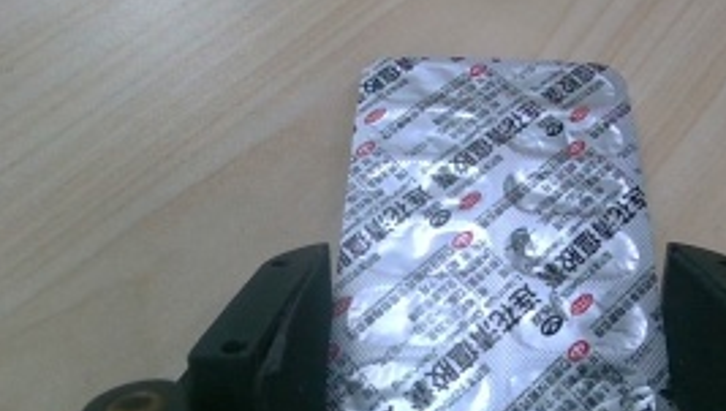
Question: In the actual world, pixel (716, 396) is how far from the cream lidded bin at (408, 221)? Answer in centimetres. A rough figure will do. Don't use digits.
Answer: Not in the image

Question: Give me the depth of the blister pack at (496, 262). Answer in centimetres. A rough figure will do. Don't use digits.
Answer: Nine centimetres

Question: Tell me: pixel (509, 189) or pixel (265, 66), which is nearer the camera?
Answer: Pixel (509, 189)

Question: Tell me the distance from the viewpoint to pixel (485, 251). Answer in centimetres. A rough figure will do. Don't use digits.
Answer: Nine centimetres

